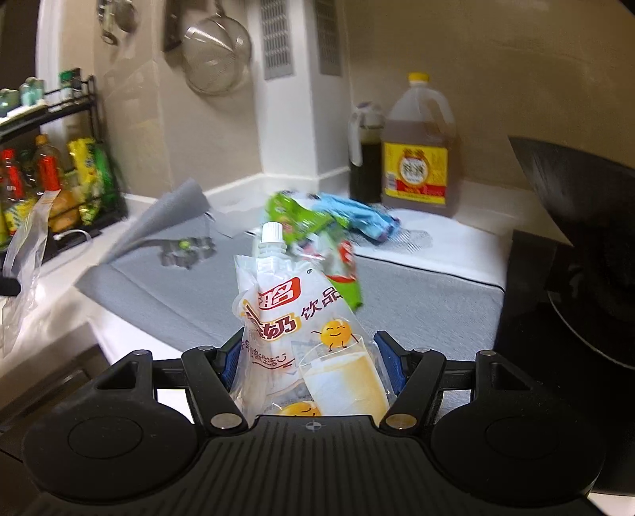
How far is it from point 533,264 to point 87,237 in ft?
2.791

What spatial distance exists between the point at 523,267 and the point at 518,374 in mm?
304

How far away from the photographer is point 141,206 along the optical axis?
57.7 cm

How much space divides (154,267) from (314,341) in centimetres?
35.2

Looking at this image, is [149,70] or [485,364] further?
[149,70]

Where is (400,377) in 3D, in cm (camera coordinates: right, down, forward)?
(2.9, 4.0, 9.5)

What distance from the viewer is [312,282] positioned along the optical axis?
14.0 cm

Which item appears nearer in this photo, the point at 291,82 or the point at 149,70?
the point at 149,70

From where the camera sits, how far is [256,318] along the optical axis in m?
0.132

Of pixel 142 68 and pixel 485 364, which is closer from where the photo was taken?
pixel 485 364

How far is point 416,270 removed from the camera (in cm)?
31.7

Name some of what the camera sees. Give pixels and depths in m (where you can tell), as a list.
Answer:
- white drink pouch (305, 330): 0.127 m
- wok (575, 238)
- bag (22, 254)

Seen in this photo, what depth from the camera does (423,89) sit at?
419mm

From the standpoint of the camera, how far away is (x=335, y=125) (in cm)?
56.4

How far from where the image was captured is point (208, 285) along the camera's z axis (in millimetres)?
343

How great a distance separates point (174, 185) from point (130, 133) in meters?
0.205

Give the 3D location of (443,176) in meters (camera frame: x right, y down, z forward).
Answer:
(0.209, -0.142, 0.450)

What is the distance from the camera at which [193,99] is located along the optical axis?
45.4cm
